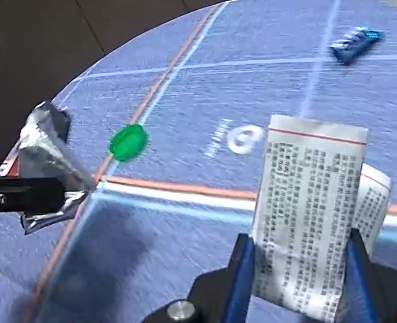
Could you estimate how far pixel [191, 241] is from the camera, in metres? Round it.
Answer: 0.22 m
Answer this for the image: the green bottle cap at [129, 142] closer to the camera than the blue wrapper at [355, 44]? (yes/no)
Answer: no
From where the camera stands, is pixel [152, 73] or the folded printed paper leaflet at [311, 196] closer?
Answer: the folded printed paper leaflet at [311, 196]
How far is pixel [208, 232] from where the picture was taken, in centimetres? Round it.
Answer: 22 cm
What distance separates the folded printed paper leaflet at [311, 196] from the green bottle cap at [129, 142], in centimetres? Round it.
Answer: 23 cm
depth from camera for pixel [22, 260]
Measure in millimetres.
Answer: 281 mm
